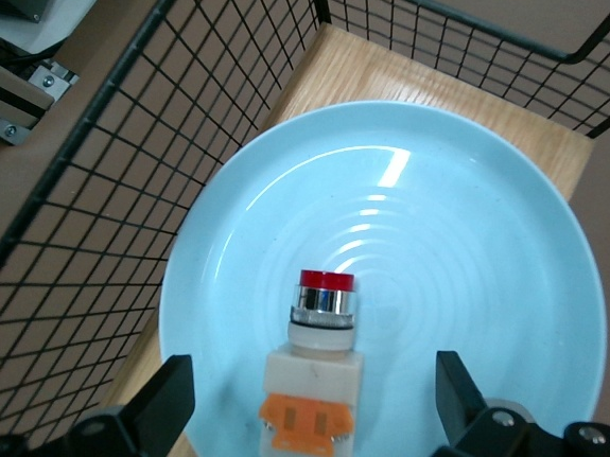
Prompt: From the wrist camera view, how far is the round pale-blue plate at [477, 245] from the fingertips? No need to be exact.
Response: About 9 centimetres.

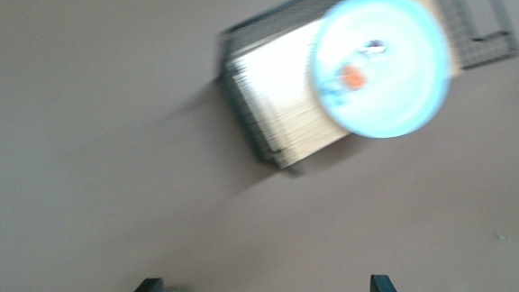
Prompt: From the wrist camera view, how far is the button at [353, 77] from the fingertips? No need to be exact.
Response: About 32 centimetres.

